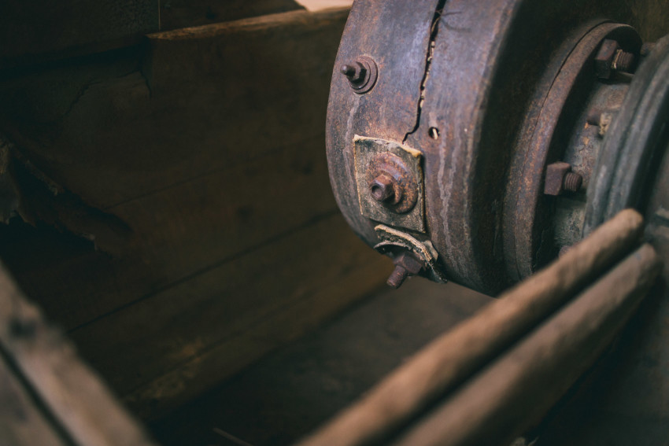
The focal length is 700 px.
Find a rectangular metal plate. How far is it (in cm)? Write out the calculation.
Pixel: (367, 174)
Opposite edges: (366, 137), (411, 230)
Size in pixels = sqrt((411 - 366)^2 + (230 - 137)^2) = 103 px
Real size ≈ 8.5 cm
Depth = focal length * real size / size in pixels = 700 * 8.5 / 103 = 57.8 cm
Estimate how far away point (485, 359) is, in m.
0.40
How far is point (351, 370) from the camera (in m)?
0.87
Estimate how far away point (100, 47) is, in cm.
66.6
